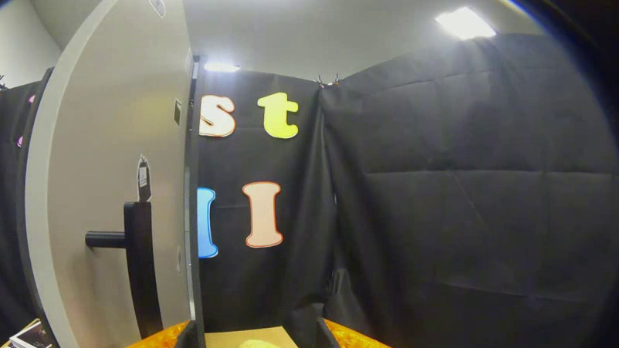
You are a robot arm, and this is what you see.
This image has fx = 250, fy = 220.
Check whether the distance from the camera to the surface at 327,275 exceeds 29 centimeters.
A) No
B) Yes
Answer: B
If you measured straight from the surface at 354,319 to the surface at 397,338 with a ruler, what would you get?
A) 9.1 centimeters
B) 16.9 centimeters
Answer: A
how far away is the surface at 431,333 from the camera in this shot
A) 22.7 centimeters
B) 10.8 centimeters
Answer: A
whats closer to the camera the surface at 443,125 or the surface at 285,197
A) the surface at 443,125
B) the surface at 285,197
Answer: A
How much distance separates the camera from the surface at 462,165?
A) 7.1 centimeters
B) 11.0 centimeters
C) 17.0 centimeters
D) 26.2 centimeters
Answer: D
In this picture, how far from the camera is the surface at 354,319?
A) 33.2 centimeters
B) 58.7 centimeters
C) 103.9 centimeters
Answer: A
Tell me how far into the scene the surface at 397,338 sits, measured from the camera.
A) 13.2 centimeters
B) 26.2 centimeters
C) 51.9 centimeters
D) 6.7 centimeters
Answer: B
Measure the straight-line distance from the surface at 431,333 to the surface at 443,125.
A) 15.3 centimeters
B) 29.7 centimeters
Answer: B
